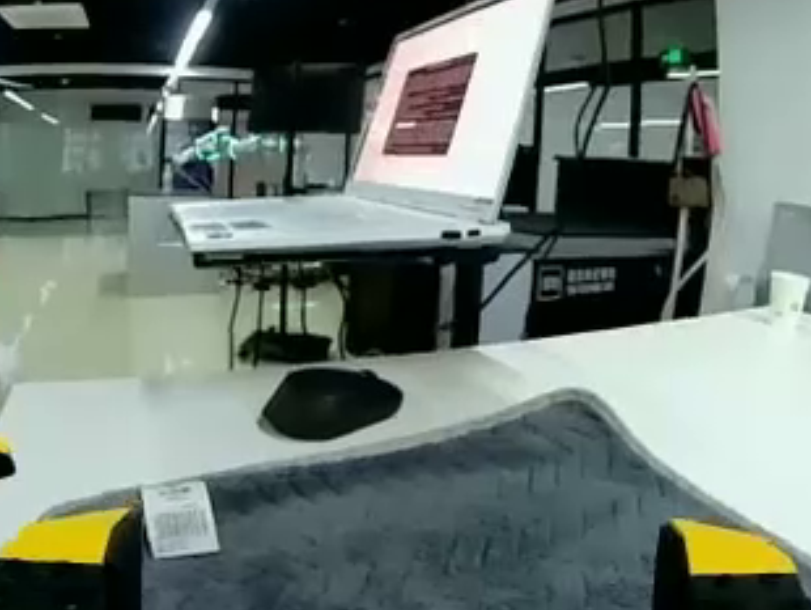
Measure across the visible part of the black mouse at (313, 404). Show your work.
Physical size ≈ 9.4 cm
Opposite edges: (265, 404), (398, 404)
Size in pixels = 398 - 265 = 133 px
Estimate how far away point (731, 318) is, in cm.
76.7
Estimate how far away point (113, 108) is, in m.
4.87
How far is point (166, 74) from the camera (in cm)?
499.3
